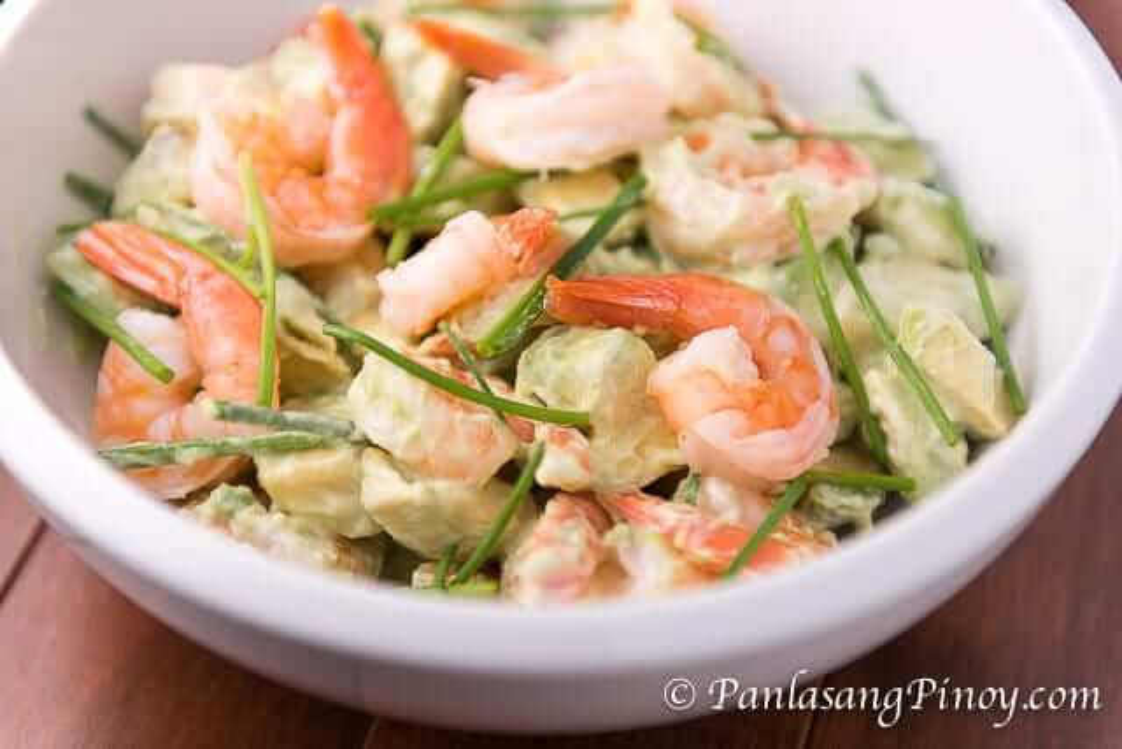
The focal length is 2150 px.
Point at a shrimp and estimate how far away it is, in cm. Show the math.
Position in the image: (721, 369)
Edges: (549, 281), (826, 449)
Size in pixels = √((826 - 549)² + (449 - 281)²) = 324 px
Real size ≈ 5.5 cm
Distance = focal length · real size / size in pixels = 2150 · 5.5 / 324 = 36.5 cm
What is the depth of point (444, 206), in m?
0.410
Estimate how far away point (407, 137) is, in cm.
42.5
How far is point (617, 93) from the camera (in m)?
0.407
